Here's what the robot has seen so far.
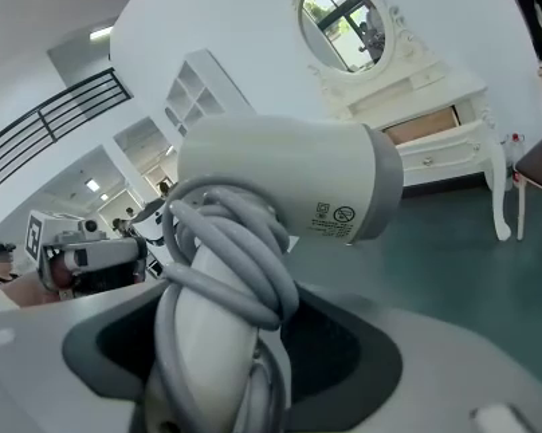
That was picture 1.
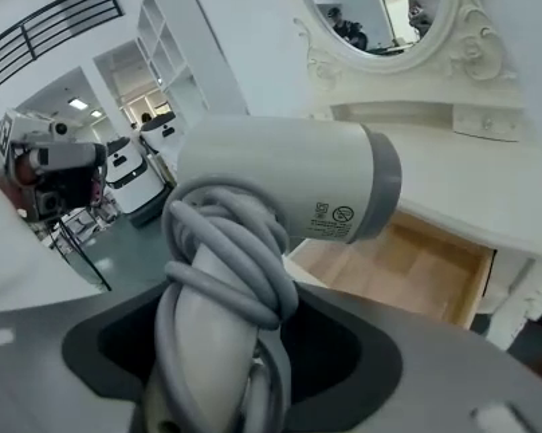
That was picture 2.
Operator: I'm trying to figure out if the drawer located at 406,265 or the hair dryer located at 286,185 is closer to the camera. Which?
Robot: The hair dryer.
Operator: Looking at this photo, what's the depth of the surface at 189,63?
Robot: Roughly 0.969 m.
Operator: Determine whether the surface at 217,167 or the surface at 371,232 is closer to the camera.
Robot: The surface at 217,167.
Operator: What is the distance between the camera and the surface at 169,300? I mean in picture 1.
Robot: Roughly 0.079 m.
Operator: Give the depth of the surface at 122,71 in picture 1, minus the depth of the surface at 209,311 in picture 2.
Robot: 2.303 m.
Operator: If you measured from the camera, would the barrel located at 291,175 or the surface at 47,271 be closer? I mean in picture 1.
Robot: The barrel located at 291,175.
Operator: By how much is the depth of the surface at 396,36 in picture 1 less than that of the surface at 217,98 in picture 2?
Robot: 0.393 m.
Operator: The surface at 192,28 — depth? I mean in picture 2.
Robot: Roughly 0.882 m.
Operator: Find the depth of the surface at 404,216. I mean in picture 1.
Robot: Roughly 1.385 m.
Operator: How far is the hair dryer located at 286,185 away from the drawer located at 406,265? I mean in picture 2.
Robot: Roughly 0.422 m.
